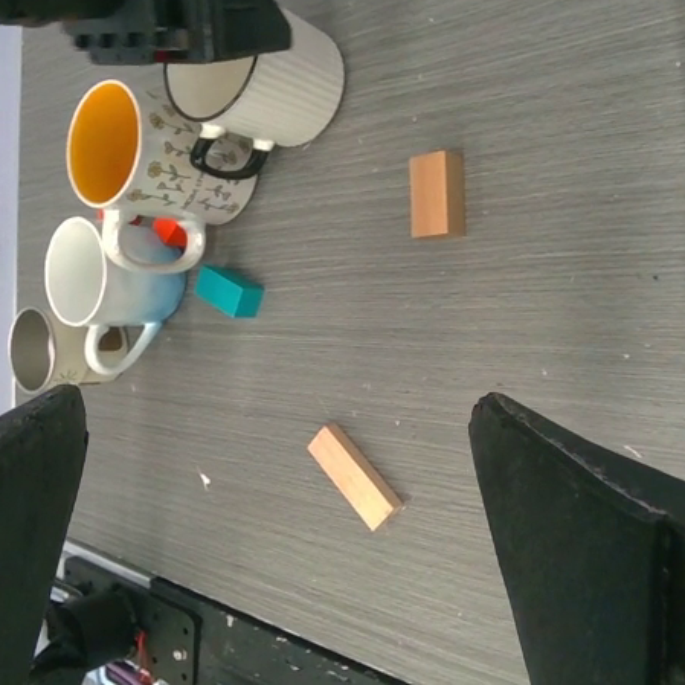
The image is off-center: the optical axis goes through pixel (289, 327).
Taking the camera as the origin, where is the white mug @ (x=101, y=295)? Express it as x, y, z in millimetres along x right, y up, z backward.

-144, 25, -507

